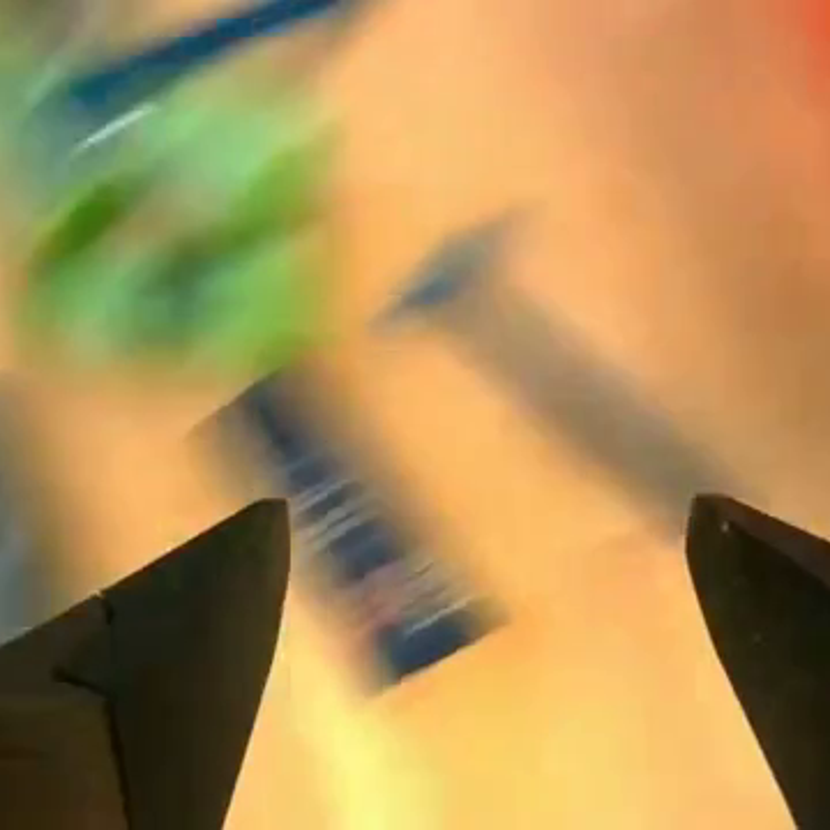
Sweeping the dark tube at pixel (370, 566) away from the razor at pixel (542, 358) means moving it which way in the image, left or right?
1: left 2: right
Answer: 1
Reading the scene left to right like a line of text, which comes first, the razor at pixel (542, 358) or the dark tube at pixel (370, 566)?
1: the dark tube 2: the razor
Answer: 1
